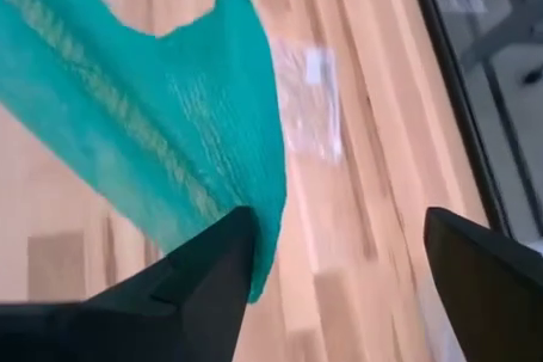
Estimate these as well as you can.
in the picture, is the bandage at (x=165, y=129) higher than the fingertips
yes

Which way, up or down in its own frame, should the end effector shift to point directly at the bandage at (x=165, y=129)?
up

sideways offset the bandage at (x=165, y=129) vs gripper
left: 2.2 inches

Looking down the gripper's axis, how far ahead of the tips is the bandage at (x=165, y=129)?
about 1.0 inches

